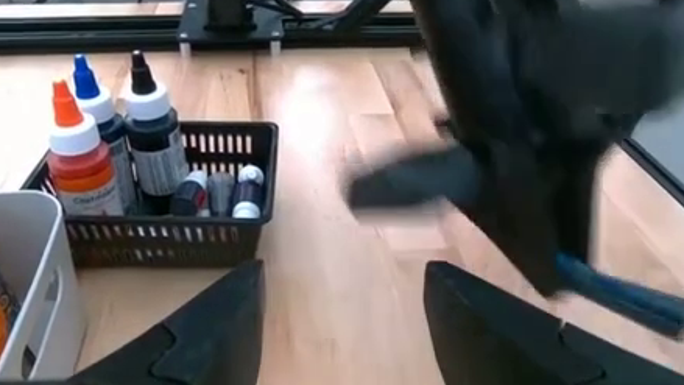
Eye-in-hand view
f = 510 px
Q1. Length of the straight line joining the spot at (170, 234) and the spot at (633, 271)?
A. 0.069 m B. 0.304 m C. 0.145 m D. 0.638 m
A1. B

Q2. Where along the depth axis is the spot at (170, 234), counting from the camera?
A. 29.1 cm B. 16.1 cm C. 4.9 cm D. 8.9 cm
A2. A

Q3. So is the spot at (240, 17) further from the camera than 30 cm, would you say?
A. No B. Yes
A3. B

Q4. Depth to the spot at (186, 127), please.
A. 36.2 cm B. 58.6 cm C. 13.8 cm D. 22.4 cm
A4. A

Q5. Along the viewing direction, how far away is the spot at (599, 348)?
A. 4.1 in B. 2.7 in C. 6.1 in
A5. B

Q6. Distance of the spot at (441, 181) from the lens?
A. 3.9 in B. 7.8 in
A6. B

